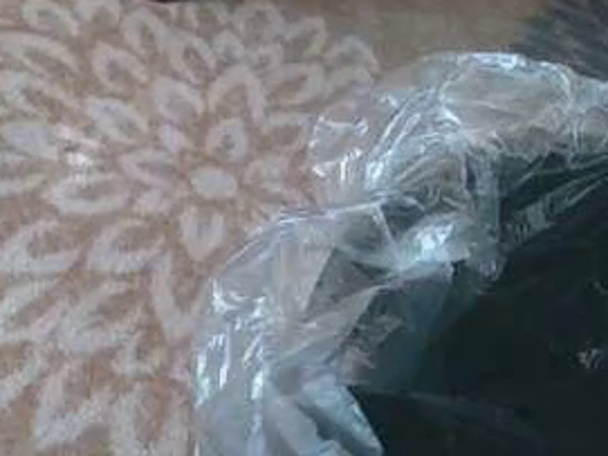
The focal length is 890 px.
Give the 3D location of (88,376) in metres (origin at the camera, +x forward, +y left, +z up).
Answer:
(0.452, 0.113, -0.078)

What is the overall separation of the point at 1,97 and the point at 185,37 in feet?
0.511

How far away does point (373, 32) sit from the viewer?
0.741 metres

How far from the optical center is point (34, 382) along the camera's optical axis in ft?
1.442

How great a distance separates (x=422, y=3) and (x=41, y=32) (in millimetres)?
336

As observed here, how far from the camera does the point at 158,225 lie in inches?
21.17

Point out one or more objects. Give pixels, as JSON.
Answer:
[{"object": "clear plastic liner", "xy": [342, 347]}]

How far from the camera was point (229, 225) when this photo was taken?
554 millimetres

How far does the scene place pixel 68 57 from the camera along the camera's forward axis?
2.040ft

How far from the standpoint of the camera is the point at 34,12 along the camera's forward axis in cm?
64.5

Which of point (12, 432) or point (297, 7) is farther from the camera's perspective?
point (297, 7)

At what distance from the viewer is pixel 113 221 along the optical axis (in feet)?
1.737

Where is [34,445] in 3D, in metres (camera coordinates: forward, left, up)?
(0.415, 0.132, -0.106)

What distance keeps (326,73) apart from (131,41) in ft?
0.487

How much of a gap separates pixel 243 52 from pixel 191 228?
0.188 meters

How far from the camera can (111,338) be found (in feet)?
1.551
